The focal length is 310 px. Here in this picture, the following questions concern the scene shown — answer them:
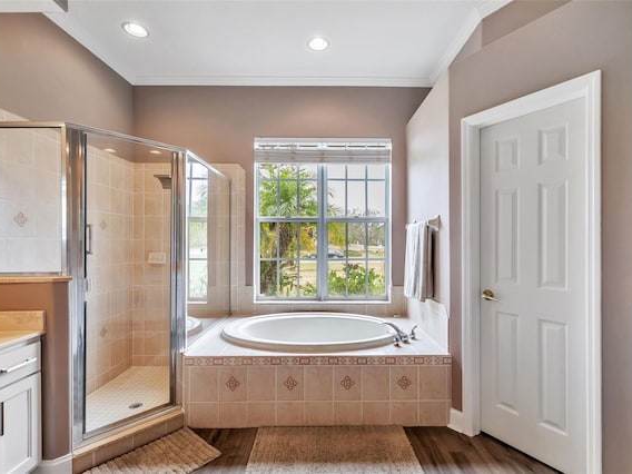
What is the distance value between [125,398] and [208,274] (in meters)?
0.93

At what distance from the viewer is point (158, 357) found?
2.11 meters

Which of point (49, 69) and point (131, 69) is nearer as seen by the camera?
point (49, 69)

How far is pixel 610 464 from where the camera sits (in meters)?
1.36

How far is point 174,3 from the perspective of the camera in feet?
6.45

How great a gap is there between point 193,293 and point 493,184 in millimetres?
2092

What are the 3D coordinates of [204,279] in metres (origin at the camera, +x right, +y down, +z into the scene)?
(-0.85, 0.33, 2.38)

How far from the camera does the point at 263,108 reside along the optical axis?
2885 mm

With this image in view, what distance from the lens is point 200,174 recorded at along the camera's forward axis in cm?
234

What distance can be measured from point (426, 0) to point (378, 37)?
0.41 m

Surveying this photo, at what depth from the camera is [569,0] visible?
5.37ft

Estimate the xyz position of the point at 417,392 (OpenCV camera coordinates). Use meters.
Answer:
(0.64, 0.98, 1.94)

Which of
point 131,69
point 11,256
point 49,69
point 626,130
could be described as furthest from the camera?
point 131,69

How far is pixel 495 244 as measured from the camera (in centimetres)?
182

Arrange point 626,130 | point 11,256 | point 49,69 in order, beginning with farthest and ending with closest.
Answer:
point 49,69
point 11,256
point 626,130

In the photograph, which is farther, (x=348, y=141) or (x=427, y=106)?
(x=348, y=141)

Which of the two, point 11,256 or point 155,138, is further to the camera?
point 155,138

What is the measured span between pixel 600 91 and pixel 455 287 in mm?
1199

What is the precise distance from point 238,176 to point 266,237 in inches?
24.7

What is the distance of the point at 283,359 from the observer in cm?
194

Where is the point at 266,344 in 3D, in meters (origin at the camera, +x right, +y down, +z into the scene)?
(-0.32, 0.71, 2.05)

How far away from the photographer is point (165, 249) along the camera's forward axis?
210cm

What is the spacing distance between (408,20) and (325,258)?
6.52ft
